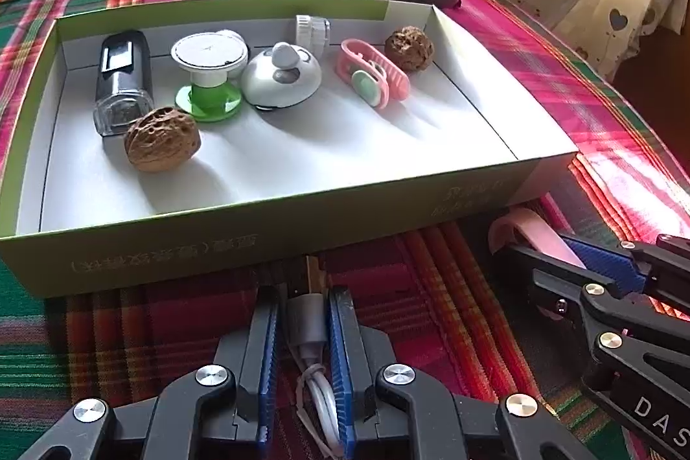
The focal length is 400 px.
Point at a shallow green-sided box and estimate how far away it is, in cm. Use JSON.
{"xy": [328, 172], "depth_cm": 17.2}
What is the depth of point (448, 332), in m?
0.132
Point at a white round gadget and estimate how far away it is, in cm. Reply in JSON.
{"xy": [282, 75], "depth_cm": 18.2}
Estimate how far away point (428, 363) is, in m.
0.124
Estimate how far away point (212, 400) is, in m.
0.072
